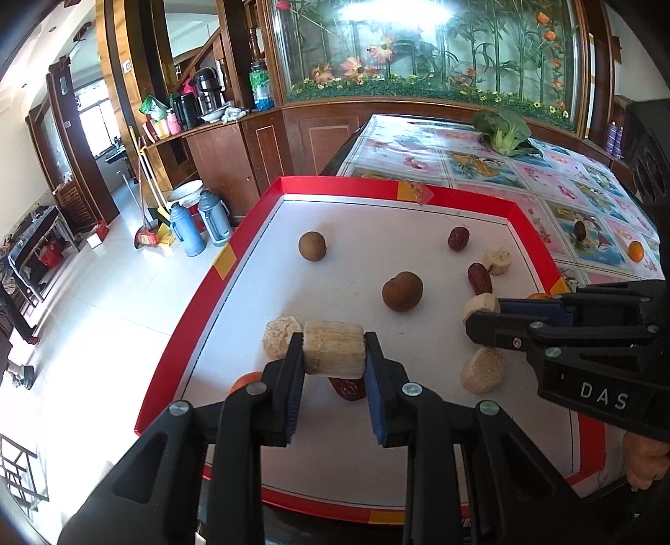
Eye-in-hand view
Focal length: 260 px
> Not the pixel distance, the real one: how far is the red-rimmed white tray at (460,196) from the flower-patterned tablecloth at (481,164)?
a: 385 mm
b: 1362 mm
c: 724 mm
d: 205 mm
d
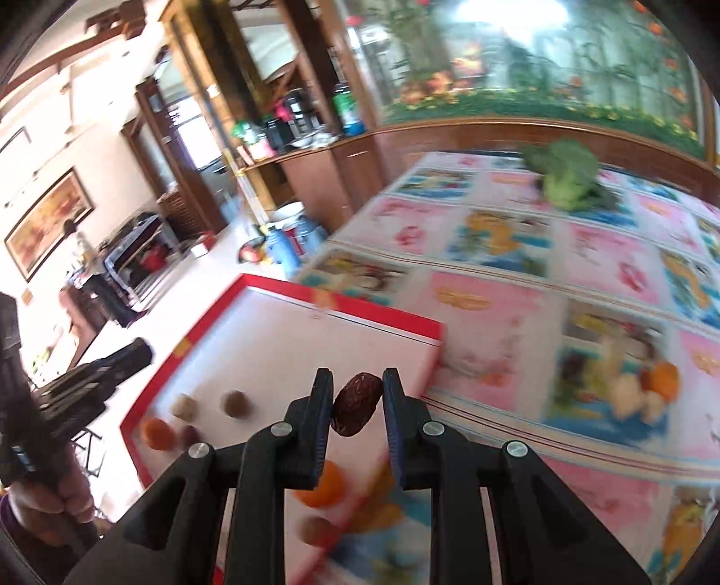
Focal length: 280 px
> Not the pixel distance, the real one: how far is the dark red date at (356,404) from the brown ball at (235,404)?
a: 516 mm
b: 270 mm
c: 984 mm
d: 142 mm
d
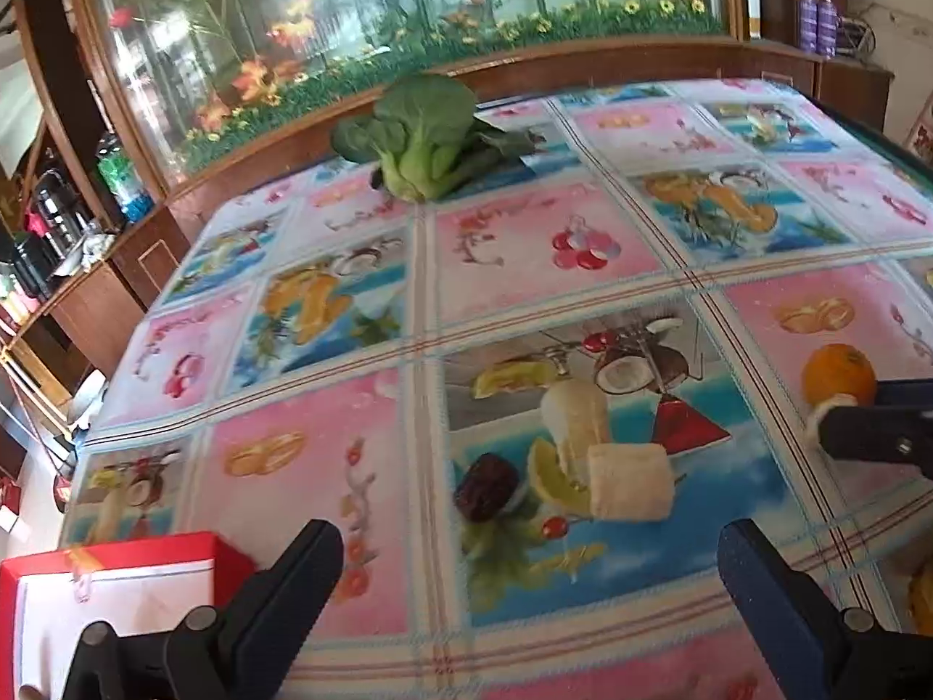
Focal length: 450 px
> Not the pixel distance, the real one: how far is the dark date at (487,490) from the leafy green vegetable at (425,138)?
a: 566 mm
b: 269 mm
b
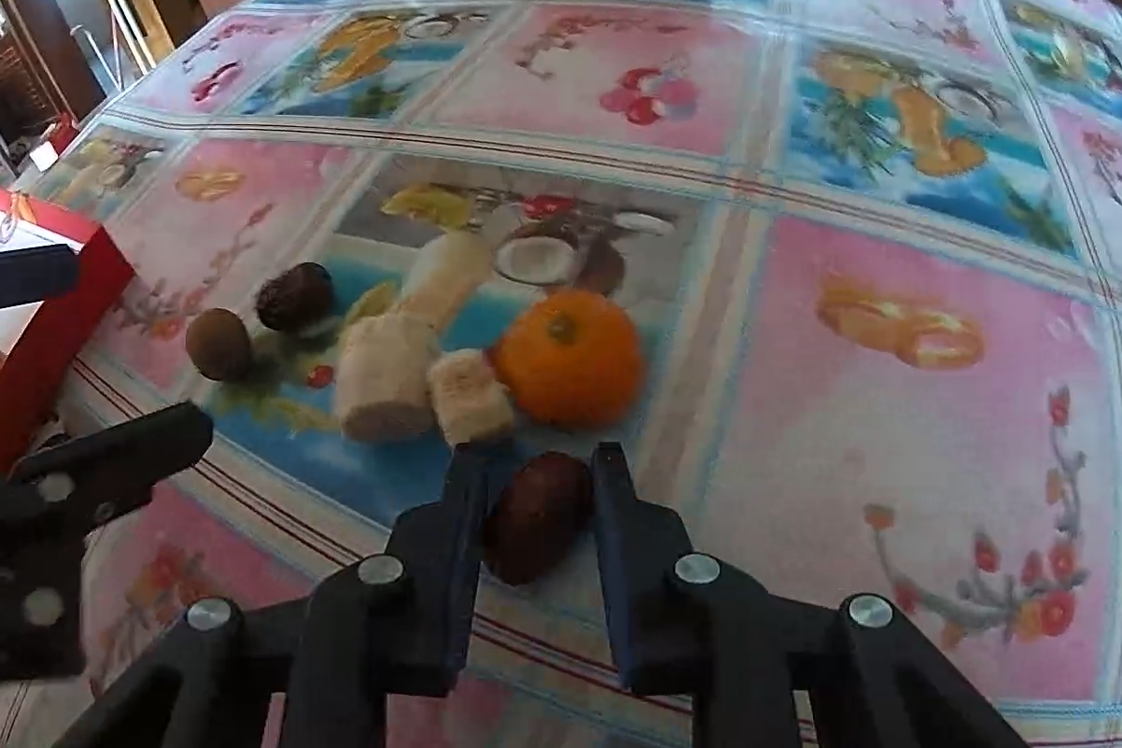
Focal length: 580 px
> Not the pixel distance, the real one: how far is the dark red date at (540,516) from the orange at (570,358)?
a: 73 mm
b: 159 mm
c: 33 mm
c
